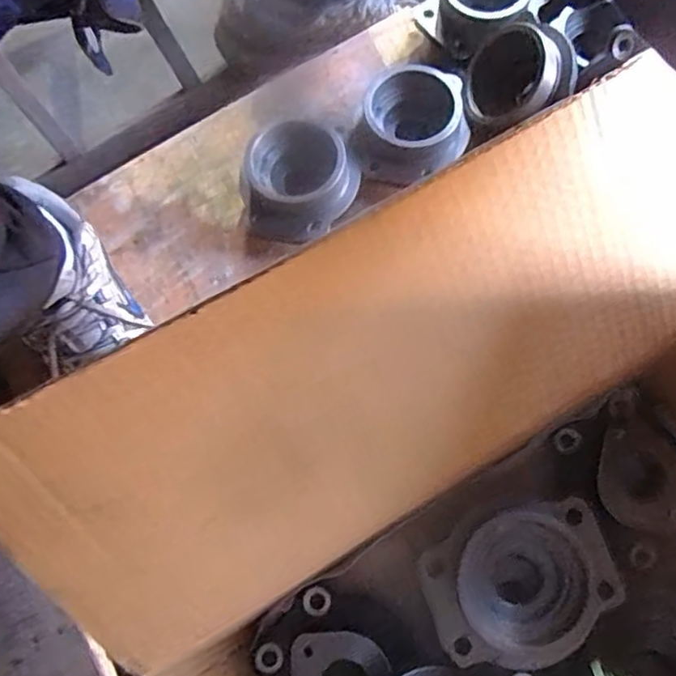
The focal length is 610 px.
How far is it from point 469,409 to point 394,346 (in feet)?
0.169

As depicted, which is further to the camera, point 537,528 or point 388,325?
point 537,528

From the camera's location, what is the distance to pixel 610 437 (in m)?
0.426

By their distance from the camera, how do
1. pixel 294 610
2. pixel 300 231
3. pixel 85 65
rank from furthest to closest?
pixel 85 65
pixel 300 231
pixel 294 610

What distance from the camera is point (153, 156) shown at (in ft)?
2.051

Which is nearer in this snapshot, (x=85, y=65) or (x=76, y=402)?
(x=76, y=402)

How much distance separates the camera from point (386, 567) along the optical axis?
0.444m

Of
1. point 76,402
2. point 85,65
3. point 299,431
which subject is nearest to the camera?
point 76,402

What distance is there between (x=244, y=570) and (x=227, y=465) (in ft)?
0.175

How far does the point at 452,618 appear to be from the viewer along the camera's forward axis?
0.374 metres

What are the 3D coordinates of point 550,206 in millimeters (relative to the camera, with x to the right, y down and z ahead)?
(88, -54, 248)

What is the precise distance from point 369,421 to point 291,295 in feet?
0.221

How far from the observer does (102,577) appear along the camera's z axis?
0.258 m

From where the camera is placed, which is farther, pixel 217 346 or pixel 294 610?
pixel 294 610

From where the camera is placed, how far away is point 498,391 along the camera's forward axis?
0.903 feet

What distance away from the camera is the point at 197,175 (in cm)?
60.9

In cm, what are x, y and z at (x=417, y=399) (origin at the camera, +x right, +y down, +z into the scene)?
(3.5, 2.7, 26.4)

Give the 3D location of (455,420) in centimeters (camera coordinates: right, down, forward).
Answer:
(5.4, 3.8, 27.4)

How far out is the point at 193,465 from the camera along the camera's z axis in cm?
24.8

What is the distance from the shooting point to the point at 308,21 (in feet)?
2.146

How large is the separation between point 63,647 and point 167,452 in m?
0.304

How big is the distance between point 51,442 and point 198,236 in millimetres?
379
